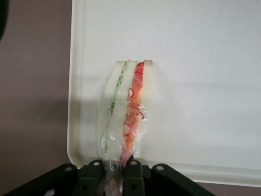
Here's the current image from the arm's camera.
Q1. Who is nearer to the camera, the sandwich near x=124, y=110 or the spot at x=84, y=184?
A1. The spot at x=84, y=184.

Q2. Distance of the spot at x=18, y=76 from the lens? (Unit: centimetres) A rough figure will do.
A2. 22 cm.

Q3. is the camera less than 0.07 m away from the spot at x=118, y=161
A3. Nope.

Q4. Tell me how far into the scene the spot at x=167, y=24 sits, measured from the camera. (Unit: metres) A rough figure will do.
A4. 0.21 m.

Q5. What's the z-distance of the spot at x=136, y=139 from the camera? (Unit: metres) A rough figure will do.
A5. 0.13 m.

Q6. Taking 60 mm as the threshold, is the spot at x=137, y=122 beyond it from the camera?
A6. Yep.

